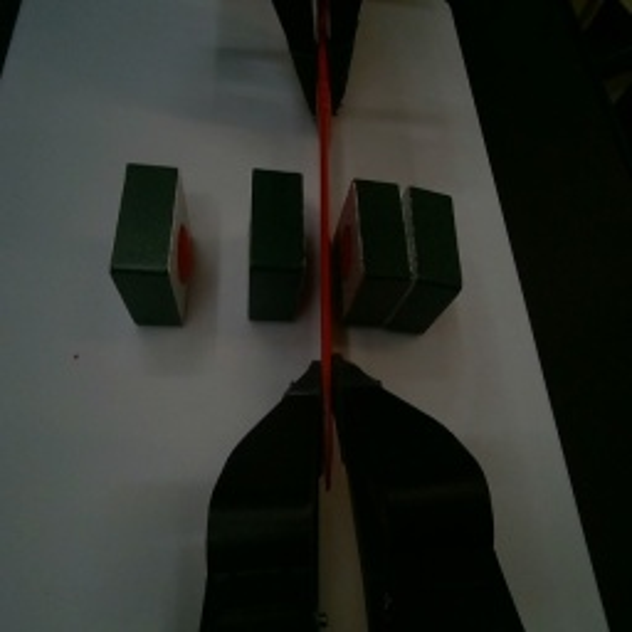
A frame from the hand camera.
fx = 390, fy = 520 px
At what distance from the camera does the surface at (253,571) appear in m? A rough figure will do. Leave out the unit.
0.07
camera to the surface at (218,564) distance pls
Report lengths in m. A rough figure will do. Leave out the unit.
0.07
